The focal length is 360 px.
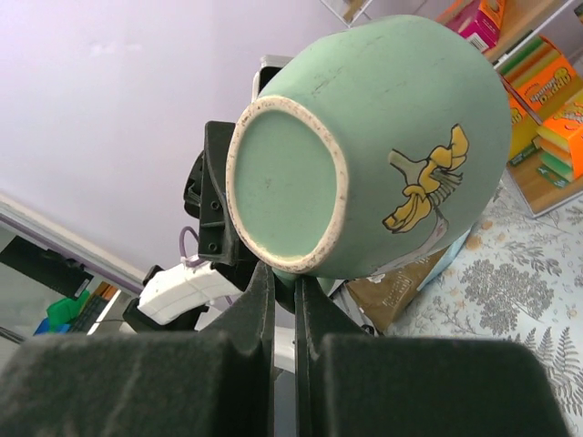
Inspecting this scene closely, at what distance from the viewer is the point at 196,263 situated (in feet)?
1.495

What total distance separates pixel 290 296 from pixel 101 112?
71.6 cm

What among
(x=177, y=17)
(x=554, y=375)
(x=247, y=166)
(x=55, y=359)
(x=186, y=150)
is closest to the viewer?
(x=55, y=359)

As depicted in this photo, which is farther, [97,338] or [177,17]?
[177,17]

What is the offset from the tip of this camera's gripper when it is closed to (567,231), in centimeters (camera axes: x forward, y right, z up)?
(34.7, 38.9, 0.6)

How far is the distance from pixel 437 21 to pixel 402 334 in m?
0.521

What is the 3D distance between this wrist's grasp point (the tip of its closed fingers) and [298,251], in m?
0.046

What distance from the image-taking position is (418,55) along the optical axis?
0.093m

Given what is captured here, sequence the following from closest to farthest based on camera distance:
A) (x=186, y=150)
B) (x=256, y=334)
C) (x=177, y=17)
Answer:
(x=256, y=334), (x=177, y=17), (x=186, y=150)

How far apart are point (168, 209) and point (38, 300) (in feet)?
8.185

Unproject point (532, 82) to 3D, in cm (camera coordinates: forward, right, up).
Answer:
(55.0, 37.4, 21.8)

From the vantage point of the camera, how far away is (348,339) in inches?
1.34

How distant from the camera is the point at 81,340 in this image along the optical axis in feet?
0.112

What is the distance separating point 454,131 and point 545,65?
59.9 cm

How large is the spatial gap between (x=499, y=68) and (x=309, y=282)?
648 mm

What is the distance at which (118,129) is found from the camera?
704 millimetres

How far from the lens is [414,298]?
2.176 feet

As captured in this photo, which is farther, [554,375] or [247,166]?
[554,375]

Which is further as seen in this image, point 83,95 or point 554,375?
point 83,95

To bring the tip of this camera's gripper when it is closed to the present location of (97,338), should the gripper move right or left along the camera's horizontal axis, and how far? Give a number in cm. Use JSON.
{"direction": "left", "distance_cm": 1.7}

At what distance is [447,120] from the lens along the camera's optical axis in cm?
9.3

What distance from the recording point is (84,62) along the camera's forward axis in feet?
2.160

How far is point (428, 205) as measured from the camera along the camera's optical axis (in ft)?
0.328

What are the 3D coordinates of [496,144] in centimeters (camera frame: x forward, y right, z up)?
(10.2, 5.9, 2.3)

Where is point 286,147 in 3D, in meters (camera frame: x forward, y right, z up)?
(0.095, -0.001, 0.020)

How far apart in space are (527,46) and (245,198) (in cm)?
65.3

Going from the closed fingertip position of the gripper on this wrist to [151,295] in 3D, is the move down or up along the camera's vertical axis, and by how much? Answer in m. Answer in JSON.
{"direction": "down", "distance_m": 0.083}
